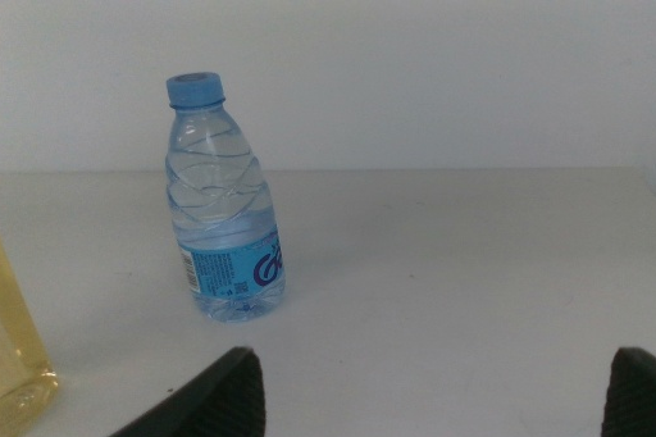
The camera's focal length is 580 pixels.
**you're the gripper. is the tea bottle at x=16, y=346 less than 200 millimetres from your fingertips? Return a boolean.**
False

